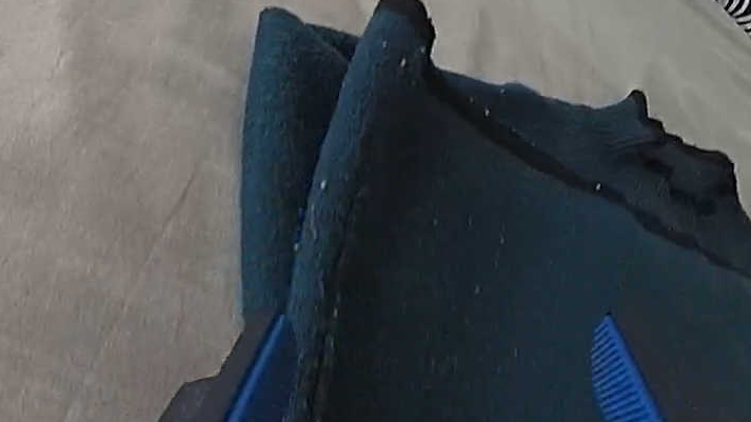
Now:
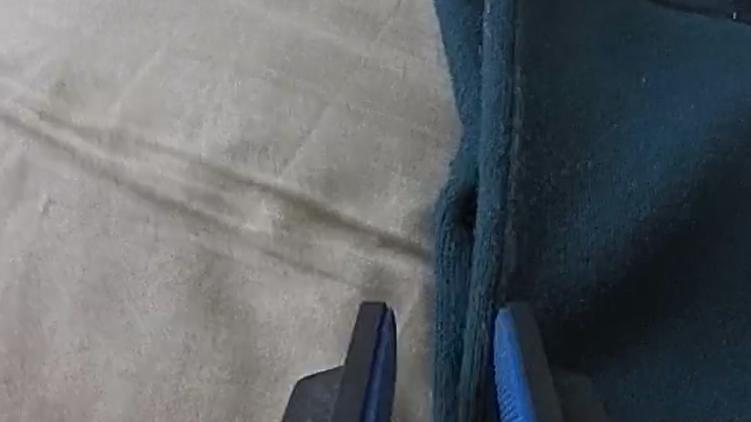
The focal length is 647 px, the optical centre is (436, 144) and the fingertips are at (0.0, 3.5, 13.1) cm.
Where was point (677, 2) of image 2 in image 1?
[537, 154]
